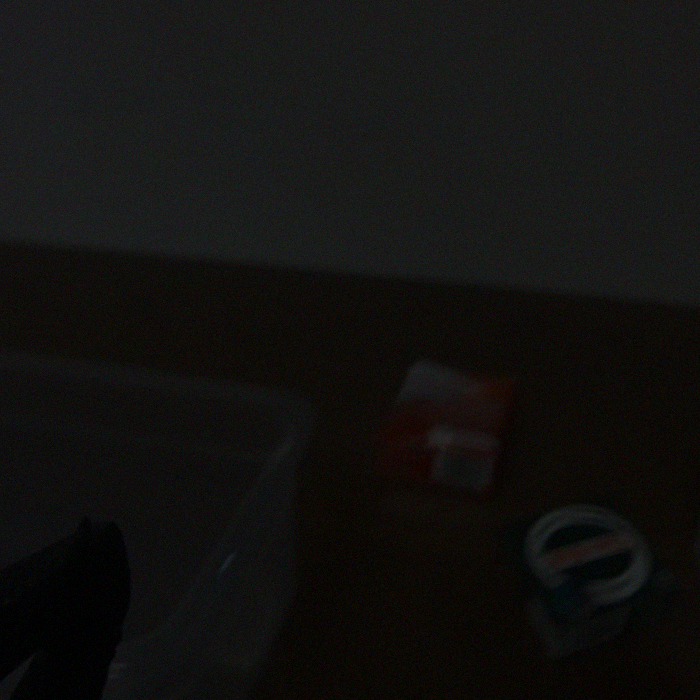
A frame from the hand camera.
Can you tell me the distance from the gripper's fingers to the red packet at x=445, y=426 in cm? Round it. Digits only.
26

